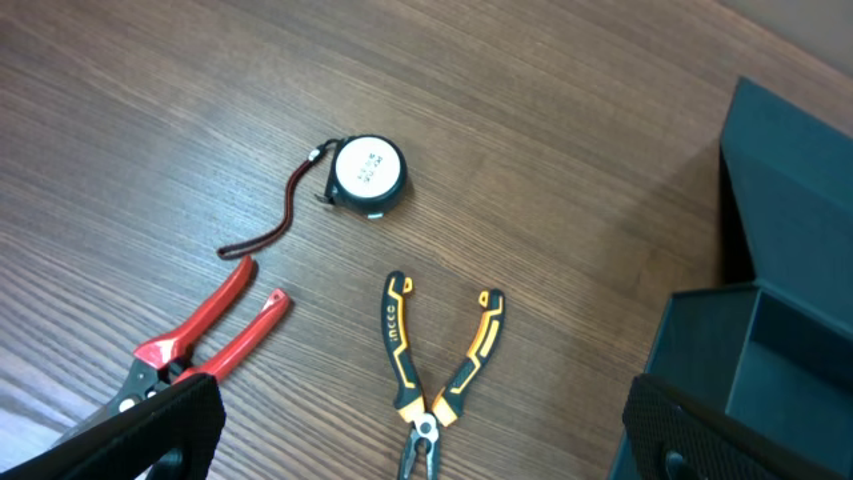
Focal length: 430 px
For a person standing opposite the camera and facing it, which side of the red pliers near (161, 367) is the orange-and-black pliers near (409, 406) on from their point of view, right or left? left
An instruction says 'move ___ from the orange-and-black pliers near (409, 406) to reach the red pliers near (161, 367)' in the camera's view. Which word would make it wrong, left or right? right
